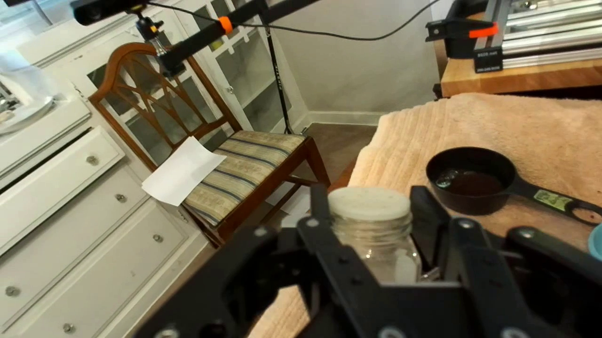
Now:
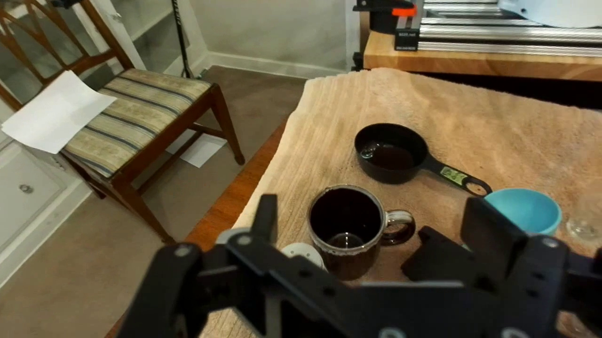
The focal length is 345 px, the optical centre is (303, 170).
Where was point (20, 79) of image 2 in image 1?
[160, 147]
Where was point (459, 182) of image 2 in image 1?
[561, 207]
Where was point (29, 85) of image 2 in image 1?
[164, 151]
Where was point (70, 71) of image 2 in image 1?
[192, 137]
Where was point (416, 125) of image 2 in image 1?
[503, 147]
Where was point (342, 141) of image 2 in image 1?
[417, 172]
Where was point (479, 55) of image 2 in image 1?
[584, 63]
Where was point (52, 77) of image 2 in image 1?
[179, 142]
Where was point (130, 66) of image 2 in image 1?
[239, 129]
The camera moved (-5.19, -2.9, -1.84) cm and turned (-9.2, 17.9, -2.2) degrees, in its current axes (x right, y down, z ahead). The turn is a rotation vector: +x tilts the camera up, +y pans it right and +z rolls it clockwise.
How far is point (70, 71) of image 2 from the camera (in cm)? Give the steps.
In image 1: (192, 137)
Lens distortion: small
With the camera's turn undone = (192, 137) rotated by (9.2, -17.9, 2.2) degrees = (51, 61)
Disparity in x = 51 - 70 = -19 px
Pixels from centre = 51 - 303 = -252 px
Depth = (focal length · move right - pixels from centre · move ahead) / disparity = (345 · (-5.19) - (-252) · (-1.84)) / (-19) = (-1790.55 - 463.68) / (-19) = -2254.23 / (-19) = 118.6 cm
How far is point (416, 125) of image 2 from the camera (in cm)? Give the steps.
In image 1: (503, 147)
Lens distortion: small
With the camera's turn undone = (503, 147) rotated by (9.2, -17.9, 2.2) degrees = (382, 101)
Disparity in x = 382 - 416 = -34 px
Pixels from centre = 382 - 303 = 79 px
Depth = (focal length · move right - pixels from centre · move ahead) / disparity = (345 · (-5.19) - 79 · (-1.84)) / (-34) = (-1790.55 - (-145.36)) / (-34) = -1645.19 / (-34) = 48.4 cm
